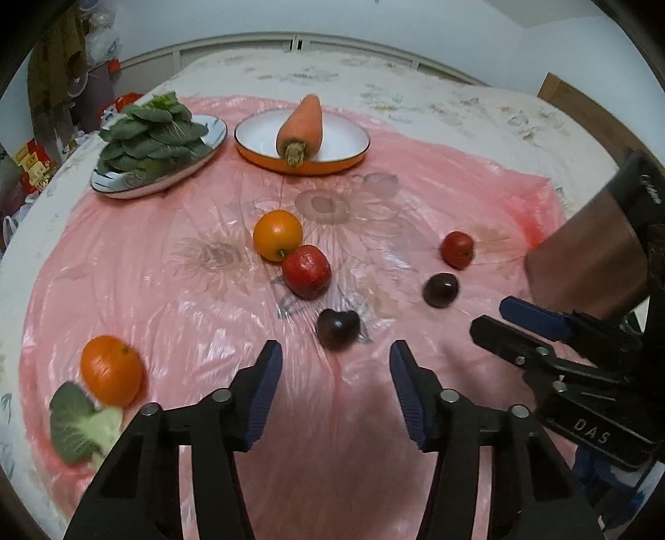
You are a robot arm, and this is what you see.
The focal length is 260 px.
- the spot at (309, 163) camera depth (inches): 9.4
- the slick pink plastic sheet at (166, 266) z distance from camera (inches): 6.3
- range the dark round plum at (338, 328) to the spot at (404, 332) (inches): 2.0
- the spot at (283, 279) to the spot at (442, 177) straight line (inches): 10.0
